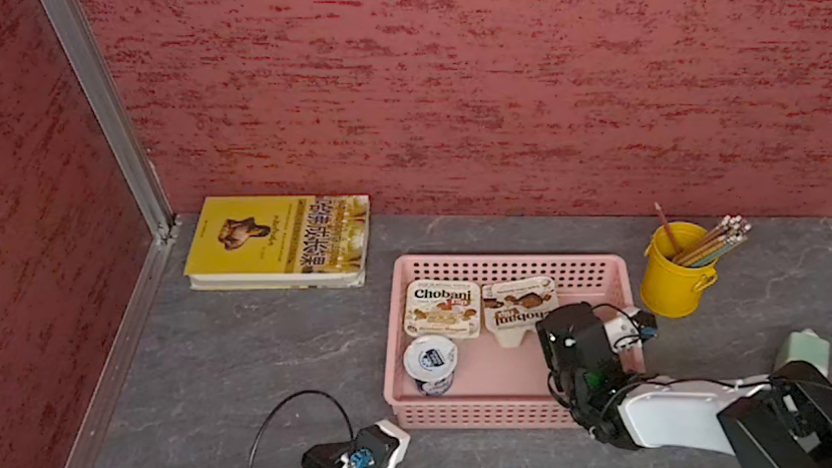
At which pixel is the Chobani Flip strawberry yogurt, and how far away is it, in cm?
(432, 307), 106.2 cm
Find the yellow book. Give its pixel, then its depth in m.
(238, 242), 1.151 m
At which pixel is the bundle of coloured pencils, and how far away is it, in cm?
(729, 232), 99.2 cm
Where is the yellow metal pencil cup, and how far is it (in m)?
(672, 288), 1.061 m
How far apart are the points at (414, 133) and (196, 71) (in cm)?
32.5
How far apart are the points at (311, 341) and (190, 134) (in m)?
0.384
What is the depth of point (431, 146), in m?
1.147
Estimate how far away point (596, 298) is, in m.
1.114
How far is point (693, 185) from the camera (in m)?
1.216
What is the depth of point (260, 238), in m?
1.156
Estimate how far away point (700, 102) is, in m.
1.089
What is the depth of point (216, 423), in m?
0.990
